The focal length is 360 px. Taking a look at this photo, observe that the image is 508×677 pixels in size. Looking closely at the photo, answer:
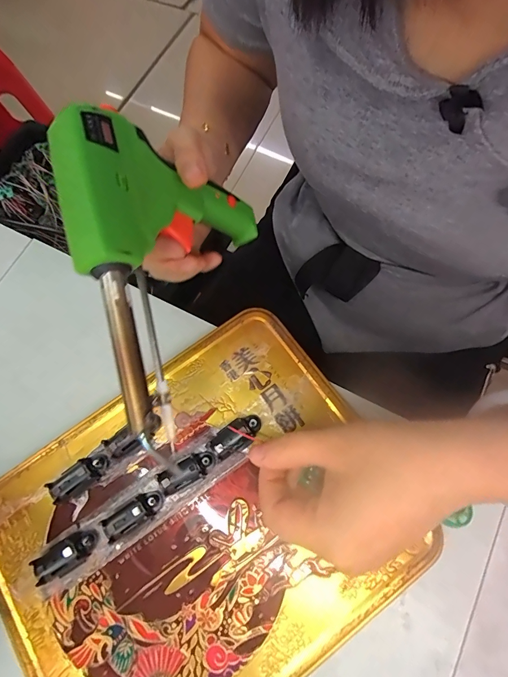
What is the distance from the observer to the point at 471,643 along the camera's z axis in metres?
0.208

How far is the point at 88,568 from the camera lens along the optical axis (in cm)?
21.6

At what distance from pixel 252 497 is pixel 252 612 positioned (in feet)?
0.195

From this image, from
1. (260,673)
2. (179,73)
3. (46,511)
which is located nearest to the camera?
(260,673)

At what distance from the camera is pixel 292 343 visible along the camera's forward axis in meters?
0.253

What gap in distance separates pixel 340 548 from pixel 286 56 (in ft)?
0.940

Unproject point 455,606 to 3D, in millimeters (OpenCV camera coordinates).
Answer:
(118, 157, 214)

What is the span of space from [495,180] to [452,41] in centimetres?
7.1

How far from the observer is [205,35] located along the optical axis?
35.1 cm

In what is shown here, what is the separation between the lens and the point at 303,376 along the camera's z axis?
244mm

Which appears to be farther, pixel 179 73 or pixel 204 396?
pixel 179 73

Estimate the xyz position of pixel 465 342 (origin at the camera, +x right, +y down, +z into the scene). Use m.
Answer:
(0.218, 0.004, 0.376)

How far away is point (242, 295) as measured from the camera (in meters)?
0.448

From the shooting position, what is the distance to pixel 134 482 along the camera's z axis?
9.04 inches

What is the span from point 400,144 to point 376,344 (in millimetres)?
230

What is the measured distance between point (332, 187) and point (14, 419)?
33.6 cm

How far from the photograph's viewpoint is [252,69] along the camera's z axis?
0.364m

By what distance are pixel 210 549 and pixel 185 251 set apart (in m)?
0.179

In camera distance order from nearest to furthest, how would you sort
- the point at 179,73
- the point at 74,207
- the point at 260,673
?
the point at 74,207 < the point at 260,673 < the point at 179,73

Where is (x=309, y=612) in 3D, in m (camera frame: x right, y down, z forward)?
(0.031, 0.154, 0.204)

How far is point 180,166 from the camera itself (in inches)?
8.50

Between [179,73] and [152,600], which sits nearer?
[152,600]

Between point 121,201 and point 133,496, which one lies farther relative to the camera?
point 133,496
